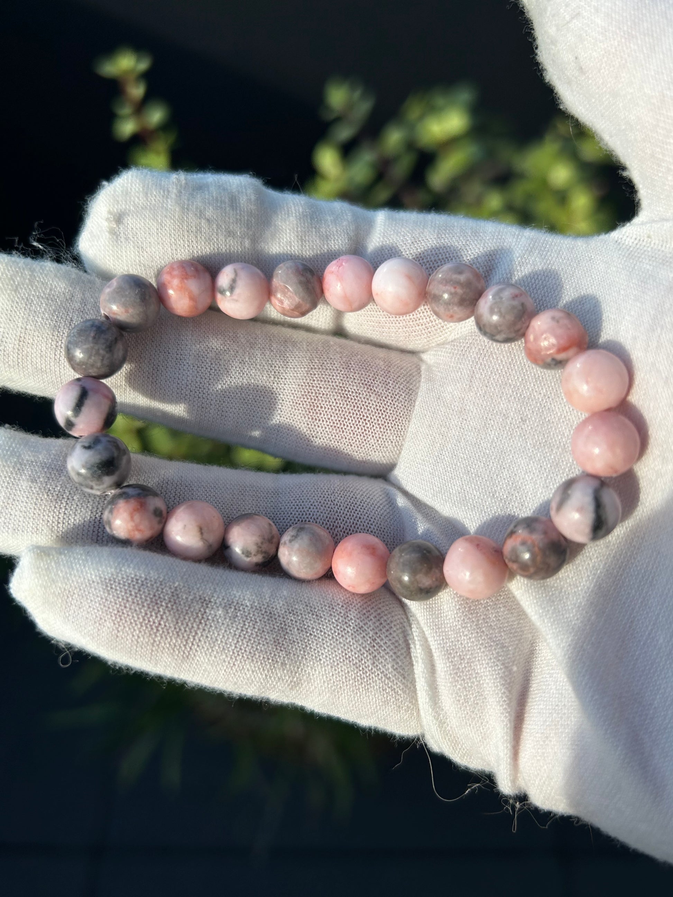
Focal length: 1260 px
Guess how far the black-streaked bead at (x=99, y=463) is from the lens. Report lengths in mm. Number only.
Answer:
158
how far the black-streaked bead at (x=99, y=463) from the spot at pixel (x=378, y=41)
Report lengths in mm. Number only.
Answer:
115
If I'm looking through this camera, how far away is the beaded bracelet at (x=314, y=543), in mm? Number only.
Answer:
160
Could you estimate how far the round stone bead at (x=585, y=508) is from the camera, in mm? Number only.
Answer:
152
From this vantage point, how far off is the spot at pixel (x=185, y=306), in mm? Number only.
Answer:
165
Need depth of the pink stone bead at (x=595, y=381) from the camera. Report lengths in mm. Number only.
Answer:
154
